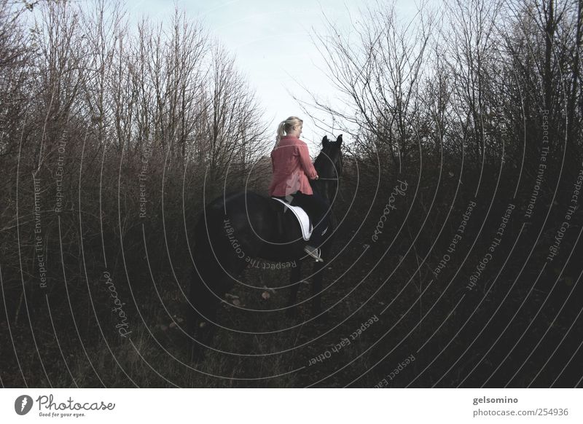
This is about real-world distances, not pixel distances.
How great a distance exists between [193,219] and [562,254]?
7.17m

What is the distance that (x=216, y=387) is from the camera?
485cm

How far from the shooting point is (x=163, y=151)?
11.0m

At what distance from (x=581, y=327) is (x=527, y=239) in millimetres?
1897

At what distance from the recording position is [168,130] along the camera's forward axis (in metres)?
15.7

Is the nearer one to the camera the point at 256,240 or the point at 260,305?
the point at 256,240

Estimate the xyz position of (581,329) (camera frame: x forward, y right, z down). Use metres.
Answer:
(4.55, 3.32, 1.35)

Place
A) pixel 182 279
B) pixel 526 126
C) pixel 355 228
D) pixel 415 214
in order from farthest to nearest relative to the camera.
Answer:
pixel 355 228 > pixel 415 214 > pixel 182 279 > pixel 526 126

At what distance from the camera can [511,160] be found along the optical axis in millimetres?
7207

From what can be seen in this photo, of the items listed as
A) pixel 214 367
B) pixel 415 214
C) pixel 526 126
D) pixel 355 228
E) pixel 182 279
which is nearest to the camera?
pixel 214 367

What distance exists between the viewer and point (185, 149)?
47.3 feet

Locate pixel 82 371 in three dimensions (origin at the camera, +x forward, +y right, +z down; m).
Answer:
(4.78, -2.51, 1.92)

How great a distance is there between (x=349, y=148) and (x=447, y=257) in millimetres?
4264

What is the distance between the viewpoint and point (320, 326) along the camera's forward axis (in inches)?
278

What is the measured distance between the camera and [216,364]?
5.18 metres

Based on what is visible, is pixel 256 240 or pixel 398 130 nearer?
pixel 256 240

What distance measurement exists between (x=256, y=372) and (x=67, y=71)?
6095 mm

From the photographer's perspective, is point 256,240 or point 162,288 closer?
point 256,240

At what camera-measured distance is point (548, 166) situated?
583cm

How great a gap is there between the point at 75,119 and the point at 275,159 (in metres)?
4.34

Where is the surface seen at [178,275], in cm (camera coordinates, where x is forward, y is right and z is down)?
(818, -233, 131)

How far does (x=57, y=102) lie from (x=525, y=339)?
796cm

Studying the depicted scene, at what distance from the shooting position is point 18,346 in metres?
5.39
